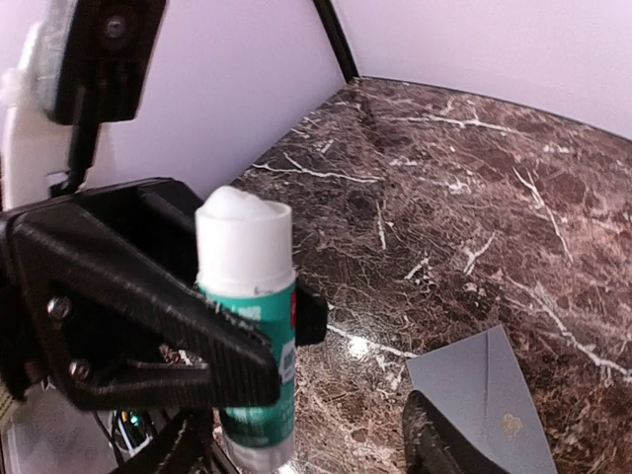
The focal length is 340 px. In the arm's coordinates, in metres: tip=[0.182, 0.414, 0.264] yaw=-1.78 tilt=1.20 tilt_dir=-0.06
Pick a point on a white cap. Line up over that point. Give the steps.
White cap: pixel (242, 231)
Spot straight below the gripper: (308, 409)
Gap right in the image ≈ 0.008 m, after correcting for the viewing angle (in raw pixels, the point is left of the landing spot)
Gap up in the image ≈ 0.021 m
Image right, in the arm's axes = (cos(yaw), sin(yaw)) = (cos(-1.78), sin(-1.78)) = (-0.208, -0.978)
Image up, in the arm's axes = (-sin(yaw), cos(yaw)) = (0.978, -0.208)
Move = gap right · image right + gap up · image up = 0.008 · (-0.208, -0.978) + 0.021 · (0.978, -0.208) = (0.019, -0.012) m
New position = tip + move = (0.182, 0.414) + (0.019, -0.012) = (0.201, 0.402) m
Length of the move = √(0.019² + (-0.012)²) = 0.022 m
Lined up before moving (within 0.02 m)? 0.022 ≥ 0.02, so no
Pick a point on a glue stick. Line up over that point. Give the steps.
Glue stick: pixel (247, 276)
Spot straight below the gripper: (308, 409)
Gap right in the image ≈ 0.005 m, after correcting for the viewing angle (in raw pixels, the point is left of the landing spot)
Gap up in the image ≈ 0.015 m
Image right, in the arm's axes = (cos(yaw), sin(yaw)) = (cos(-1.78), sin(-1.78)) = (-0.208, -0.978)
Image up, in the arm's axes = (-sin(yaw), cos(yaw)) = (0.978, -0.208)
Move = gap right · image right + gap up · image up = 0.005 · (-0.208, -0.978) + 0.015 · (0.978, -0.208) = (0.014, -0.008) m
New position = tip + move = (0.182, 0.414) + (0.014, -0.008) = (0.196, 0.406) m
Length of the move = √(0.014² + (-0.008)²) = 0.016 m
Lined up before moving (within 0.02 m)? 0.016 < 0.02, so yes
